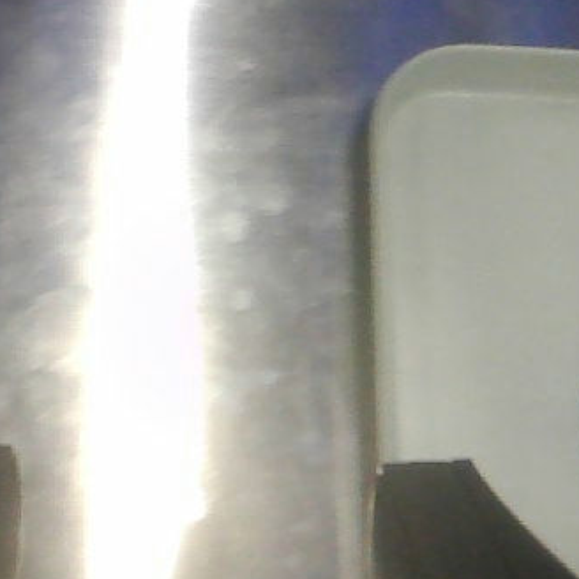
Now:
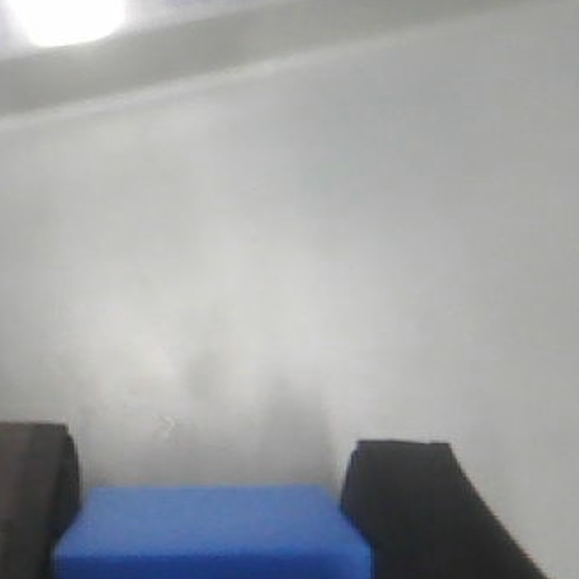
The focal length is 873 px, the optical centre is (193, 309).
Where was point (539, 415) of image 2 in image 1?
out of view
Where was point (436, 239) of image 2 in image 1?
out of view
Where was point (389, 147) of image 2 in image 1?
out of view
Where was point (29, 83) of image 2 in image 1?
[570, 65]
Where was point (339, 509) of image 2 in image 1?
on the gripper
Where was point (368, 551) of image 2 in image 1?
on the gripper
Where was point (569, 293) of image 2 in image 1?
out of view
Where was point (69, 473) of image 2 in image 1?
on the gripper
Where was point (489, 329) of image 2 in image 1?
out of view
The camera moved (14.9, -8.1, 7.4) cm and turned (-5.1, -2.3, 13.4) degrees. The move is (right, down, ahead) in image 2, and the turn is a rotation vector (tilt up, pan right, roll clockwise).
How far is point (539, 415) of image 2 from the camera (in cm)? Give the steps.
Same point in image 1: out of view, so can't triangulate
Estimated depth ≈ 19.8 cm
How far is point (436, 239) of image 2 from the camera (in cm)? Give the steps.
Same point in image 1: out of view, so can't triangulate
Estimated depth ≈ 20.0 cm
